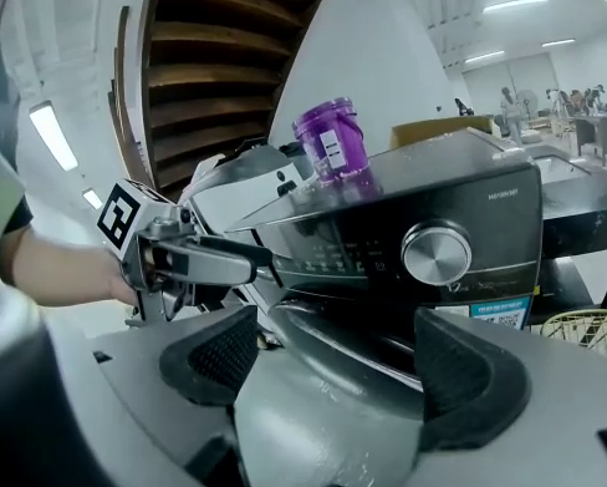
Comparing the spot at pixel (306, 267) and the spot at pixel (428, 316), the more distant object is the spot at pixel (306, 267).
Comparing the spot at pixel (236, 239) and the spot at pixel (309, 198), the more distant object is the spot at pixel (236, 239).
Comparing the spot at pixel (465, 126) and the spot at pixel (498, 226), the more distant object is the spot at pixel (465, 126).
